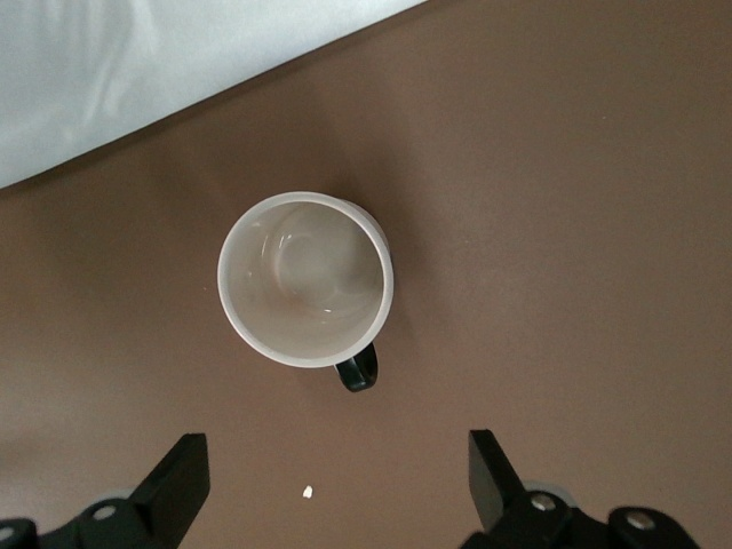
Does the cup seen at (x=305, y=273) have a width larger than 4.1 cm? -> Yes.
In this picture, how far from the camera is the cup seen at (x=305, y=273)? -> The camera is 32.0 cm from the cup seen at (x=305, y=273).
